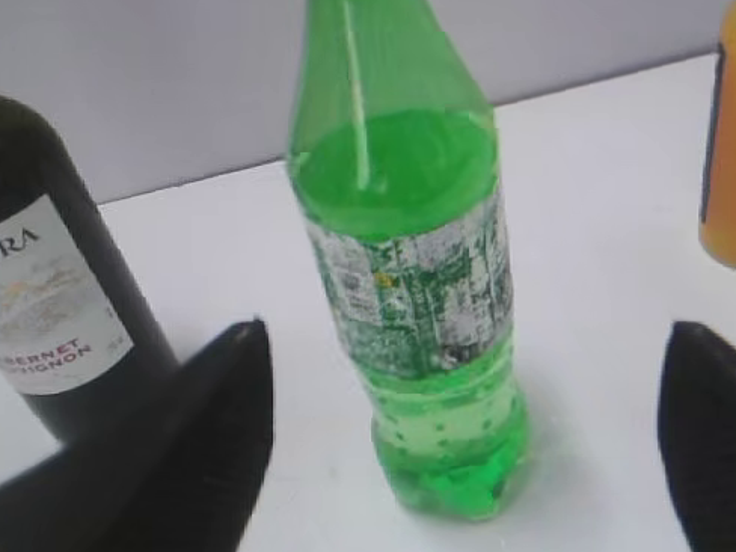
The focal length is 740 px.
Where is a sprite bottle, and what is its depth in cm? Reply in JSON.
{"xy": [401, 216], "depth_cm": 20.4}
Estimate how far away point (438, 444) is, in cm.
27.2
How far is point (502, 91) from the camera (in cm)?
53.4
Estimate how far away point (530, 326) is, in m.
0.369
